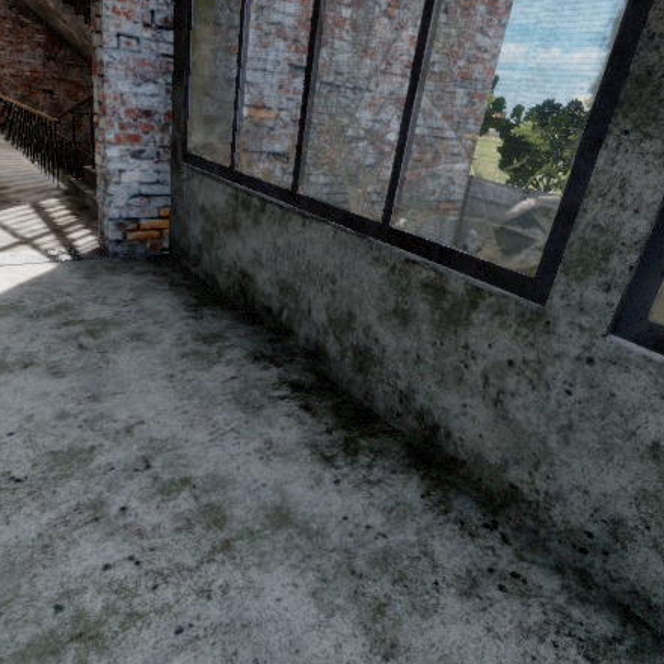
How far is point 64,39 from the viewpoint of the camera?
35.3ft

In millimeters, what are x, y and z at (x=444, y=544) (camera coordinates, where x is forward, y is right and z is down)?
(1784, 385, 740)

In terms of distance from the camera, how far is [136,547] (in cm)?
153

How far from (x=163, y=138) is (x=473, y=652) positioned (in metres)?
3.74

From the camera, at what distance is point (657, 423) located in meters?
1.53

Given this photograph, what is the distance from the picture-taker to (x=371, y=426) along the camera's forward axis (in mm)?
2338

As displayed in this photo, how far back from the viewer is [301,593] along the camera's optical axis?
150cm

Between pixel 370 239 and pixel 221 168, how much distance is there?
147 cm

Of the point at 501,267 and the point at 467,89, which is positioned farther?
the point at 467,89

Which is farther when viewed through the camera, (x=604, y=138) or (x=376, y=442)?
(x=376, y=442)

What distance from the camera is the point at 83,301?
3027 millimetres

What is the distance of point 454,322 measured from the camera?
6.53ft

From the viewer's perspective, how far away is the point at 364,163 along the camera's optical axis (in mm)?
5154

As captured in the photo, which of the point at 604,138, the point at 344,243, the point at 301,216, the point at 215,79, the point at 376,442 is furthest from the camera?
the point at 215,79

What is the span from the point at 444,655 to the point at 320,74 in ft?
14.5

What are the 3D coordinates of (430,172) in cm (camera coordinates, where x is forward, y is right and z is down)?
(590, 118, -194)

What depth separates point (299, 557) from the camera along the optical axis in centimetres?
162

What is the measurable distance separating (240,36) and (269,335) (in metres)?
1.82

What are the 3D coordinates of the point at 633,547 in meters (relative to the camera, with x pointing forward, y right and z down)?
(1.65, 0.93, 0.67)

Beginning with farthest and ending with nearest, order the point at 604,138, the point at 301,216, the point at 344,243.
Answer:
the point at 301,216
the point at 344,243
the point at 604,138

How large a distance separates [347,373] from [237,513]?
1020mm

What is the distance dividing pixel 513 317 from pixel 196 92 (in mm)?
3176

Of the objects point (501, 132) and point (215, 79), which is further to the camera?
point (501, 132)
